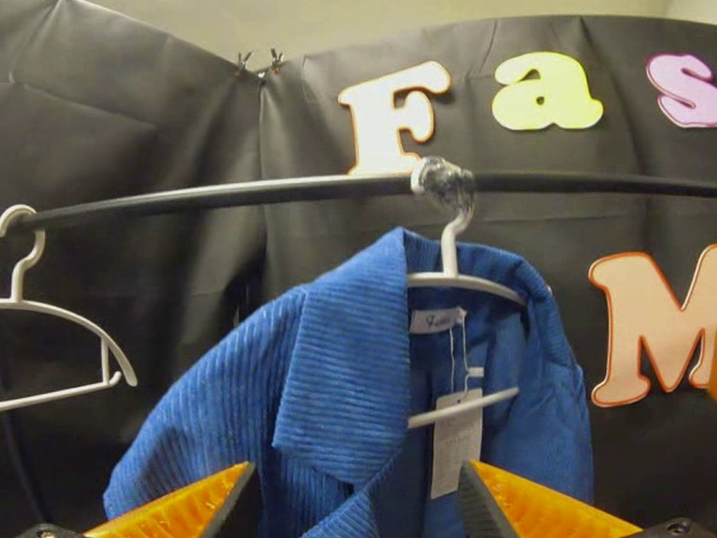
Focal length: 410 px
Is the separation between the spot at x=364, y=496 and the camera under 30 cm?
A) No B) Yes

B

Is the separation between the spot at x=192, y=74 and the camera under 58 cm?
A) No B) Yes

A

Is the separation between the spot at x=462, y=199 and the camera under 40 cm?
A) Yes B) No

A

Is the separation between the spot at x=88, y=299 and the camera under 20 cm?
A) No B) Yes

A

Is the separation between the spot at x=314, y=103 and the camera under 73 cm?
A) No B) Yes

A

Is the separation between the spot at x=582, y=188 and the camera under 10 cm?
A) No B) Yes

A

